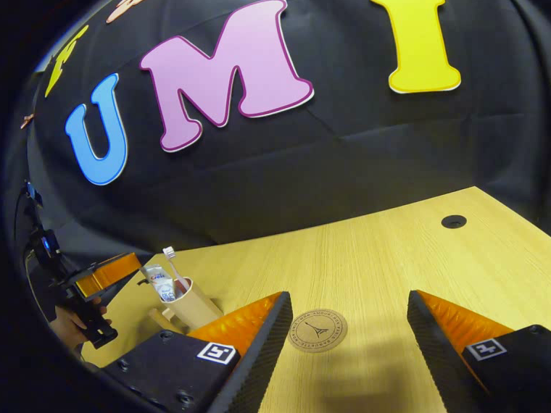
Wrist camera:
Camera distance of the coaster at (317, 331), in inches? Answer: 11.0 in
Which is further off, the desktop at (431, 267) or the counter at (460, 274)? Answer: the desktop
If I'm looking through this camera, how far away is the surface at (438, 334), in inches? Answer: 2.9 in
Depth-wise, the surface at (189, 248) or the surface at (420, 317): which comes first? Answer: the surface at (420, 317)
How distant is the counter at (460, 274) from the coaster at (317, 331), in inches? Answer: 9.2 in
Tell me the distance from the camera to the surface at (526, 88). (in inches) Answer: 8.9 in
